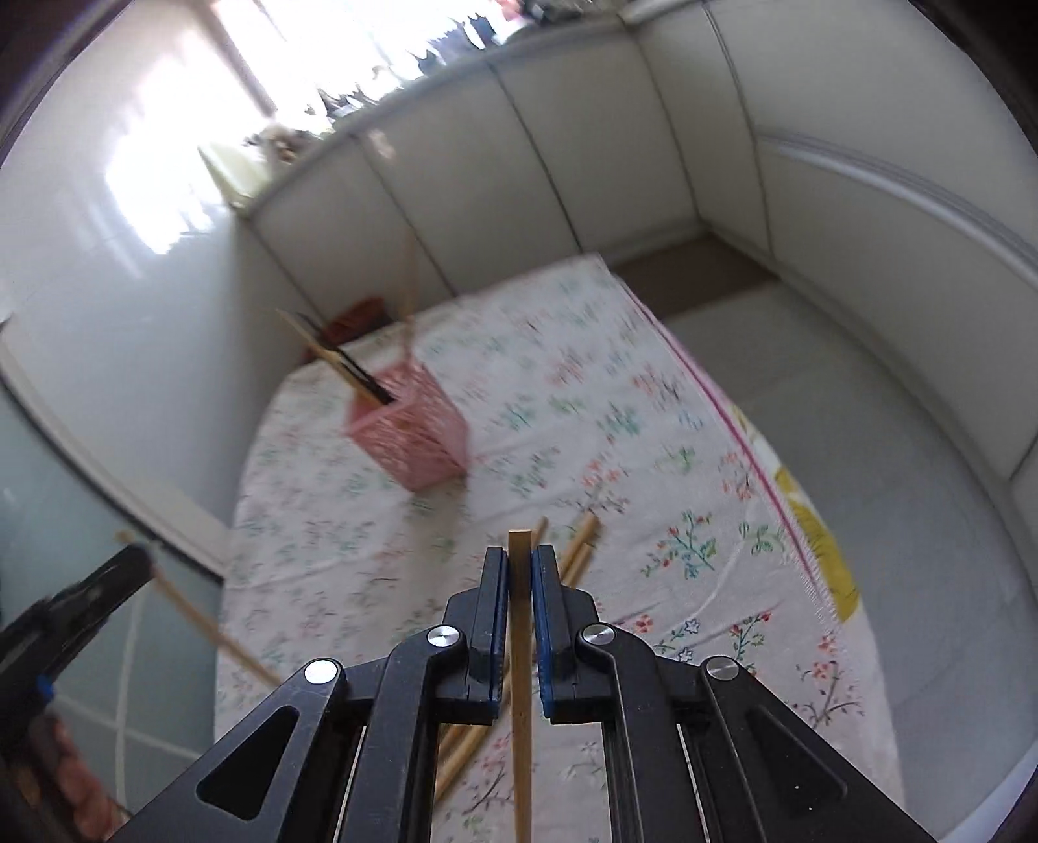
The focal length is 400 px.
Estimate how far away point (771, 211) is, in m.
0.626
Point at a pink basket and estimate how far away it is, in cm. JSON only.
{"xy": [416, 437], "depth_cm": 32.4}
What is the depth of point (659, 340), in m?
0.360
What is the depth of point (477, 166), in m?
0.836
